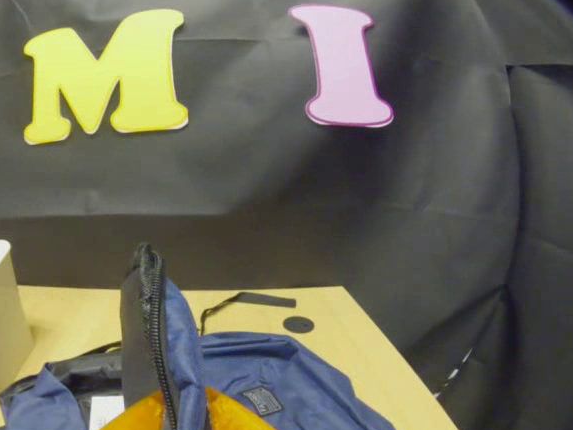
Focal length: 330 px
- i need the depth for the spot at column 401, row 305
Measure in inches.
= 26.8
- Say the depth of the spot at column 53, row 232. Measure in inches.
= 21.4
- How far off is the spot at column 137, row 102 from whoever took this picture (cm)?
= 53.5
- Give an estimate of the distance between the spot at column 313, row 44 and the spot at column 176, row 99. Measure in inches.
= 11.1
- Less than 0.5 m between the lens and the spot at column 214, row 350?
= yes
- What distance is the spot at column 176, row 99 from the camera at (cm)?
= 54.4
